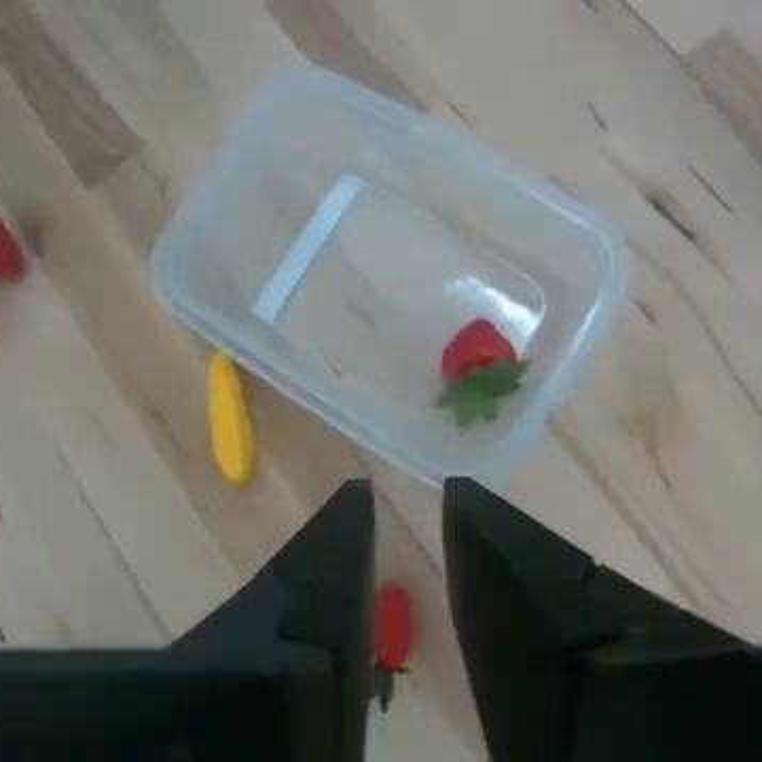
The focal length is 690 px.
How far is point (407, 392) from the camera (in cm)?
31.8
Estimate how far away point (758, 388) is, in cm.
29.1
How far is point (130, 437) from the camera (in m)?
0.34
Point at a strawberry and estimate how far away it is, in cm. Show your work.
Location: (394, 627)
Edges: (392, 693), (395, 583)
Size in the image = √((395 - 392)² + (693 - 583)²) = 110 px
Real size ≈ 4.8 cm
Depth = focal length · real size / size in the image = 690 · 4.8 / 110 = 30.1 cm
